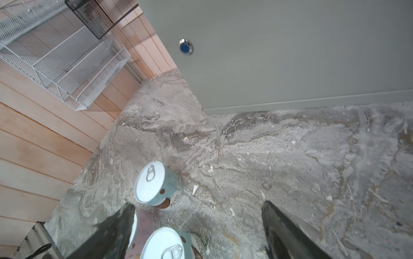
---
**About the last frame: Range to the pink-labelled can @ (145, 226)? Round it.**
10 inches

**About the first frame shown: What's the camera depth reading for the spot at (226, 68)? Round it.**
10 inches

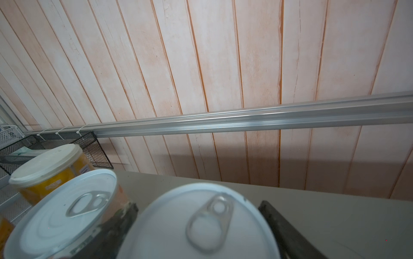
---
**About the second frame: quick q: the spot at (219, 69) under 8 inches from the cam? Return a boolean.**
false

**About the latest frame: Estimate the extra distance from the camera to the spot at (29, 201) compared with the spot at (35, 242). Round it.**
3 inches

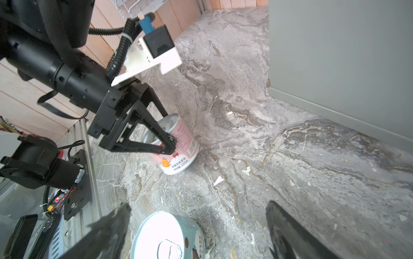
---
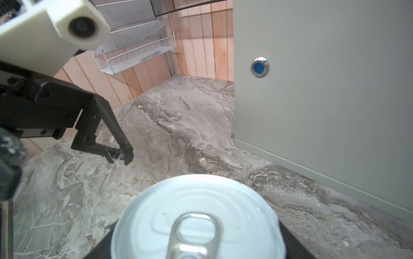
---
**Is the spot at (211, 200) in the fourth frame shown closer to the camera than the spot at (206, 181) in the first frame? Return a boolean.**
true

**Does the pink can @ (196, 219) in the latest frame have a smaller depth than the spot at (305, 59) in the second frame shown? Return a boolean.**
true

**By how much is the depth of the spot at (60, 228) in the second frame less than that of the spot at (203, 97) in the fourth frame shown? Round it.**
17 inches

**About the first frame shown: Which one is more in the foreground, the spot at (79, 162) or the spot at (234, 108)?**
the spot at (234, 108)

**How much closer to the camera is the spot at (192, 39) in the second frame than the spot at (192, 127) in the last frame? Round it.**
6 inches

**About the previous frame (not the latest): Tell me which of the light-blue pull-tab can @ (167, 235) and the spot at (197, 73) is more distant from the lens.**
the spot at (197, 73)

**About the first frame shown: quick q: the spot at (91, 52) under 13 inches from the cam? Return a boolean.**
false

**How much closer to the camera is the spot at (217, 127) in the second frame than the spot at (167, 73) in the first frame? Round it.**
17 inches

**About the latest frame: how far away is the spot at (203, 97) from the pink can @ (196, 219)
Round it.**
20 inches

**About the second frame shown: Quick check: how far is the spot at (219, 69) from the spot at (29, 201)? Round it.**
12 inches

